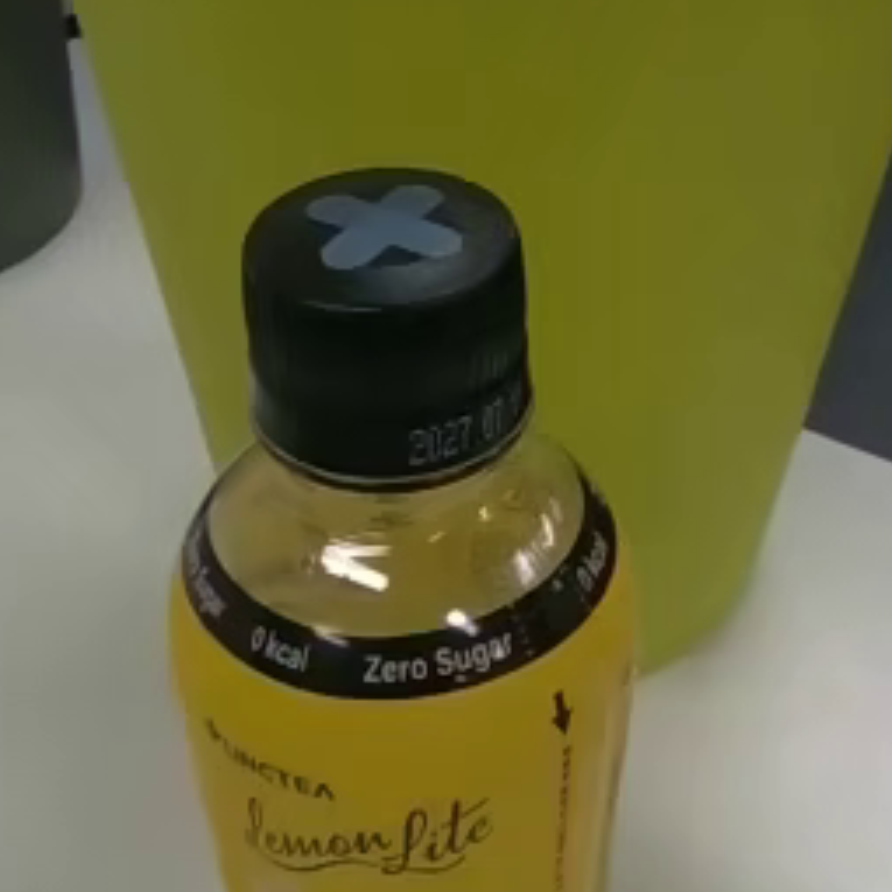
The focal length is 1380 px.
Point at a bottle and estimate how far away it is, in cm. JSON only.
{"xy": [407, 666], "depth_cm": 15.7}
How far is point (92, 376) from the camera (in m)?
0.48
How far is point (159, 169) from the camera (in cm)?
28.3
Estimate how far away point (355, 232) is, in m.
0.14
